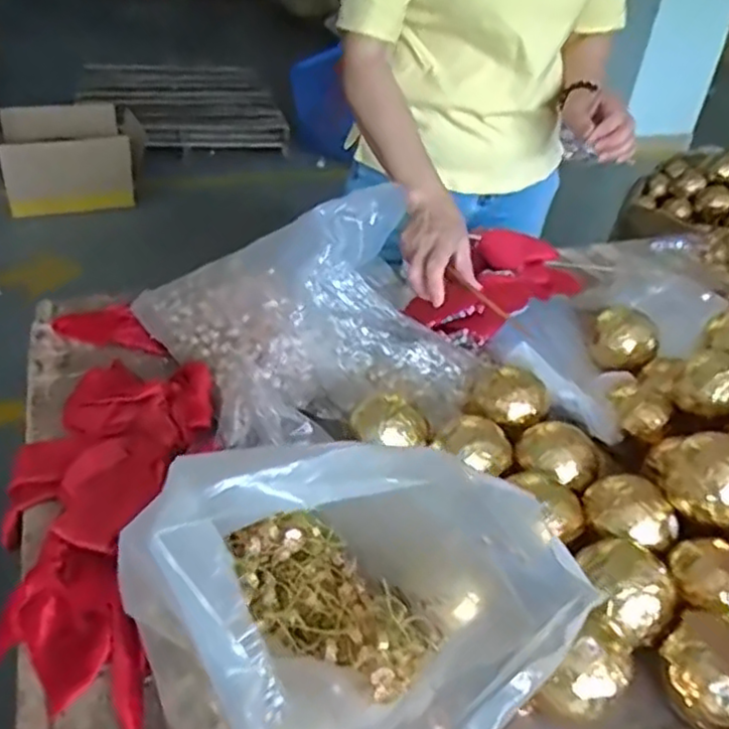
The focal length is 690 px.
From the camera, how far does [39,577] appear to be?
521 mm

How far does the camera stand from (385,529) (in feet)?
1.838

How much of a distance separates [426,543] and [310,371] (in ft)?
0.753

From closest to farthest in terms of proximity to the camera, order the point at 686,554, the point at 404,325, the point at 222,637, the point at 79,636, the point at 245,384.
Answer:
the point at 222,637
the point at 79,636
the point at 686,554
the point at 245,384
the point at 404,325

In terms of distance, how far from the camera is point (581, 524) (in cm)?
58.4

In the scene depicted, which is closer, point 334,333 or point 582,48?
point 334,333

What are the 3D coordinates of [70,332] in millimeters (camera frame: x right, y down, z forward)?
(-358, -39, 821)

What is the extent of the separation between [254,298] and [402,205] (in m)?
0.220

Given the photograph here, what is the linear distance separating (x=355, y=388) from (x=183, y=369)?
0.182 metres

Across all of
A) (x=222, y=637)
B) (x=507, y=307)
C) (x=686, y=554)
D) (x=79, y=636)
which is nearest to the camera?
(x=222, y=637)

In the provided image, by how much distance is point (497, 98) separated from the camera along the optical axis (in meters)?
0.972

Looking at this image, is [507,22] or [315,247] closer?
[315,247]

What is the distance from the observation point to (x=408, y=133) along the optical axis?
89.7 cm

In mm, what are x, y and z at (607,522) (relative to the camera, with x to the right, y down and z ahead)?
(200, 129, 592)

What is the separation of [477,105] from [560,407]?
0.492 metres

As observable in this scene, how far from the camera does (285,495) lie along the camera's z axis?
0.325 metres

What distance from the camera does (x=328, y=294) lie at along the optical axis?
28.69 inches

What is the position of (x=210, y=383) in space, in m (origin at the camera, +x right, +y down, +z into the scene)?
(-0.155, 0.019, 0.690)

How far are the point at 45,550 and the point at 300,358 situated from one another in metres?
0.296

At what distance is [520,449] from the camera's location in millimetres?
649

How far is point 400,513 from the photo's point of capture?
56.1 centimetres

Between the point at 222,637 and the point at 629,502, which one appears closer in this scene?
the point at 222,637

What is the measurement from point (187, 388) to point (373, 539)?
9.92 inches
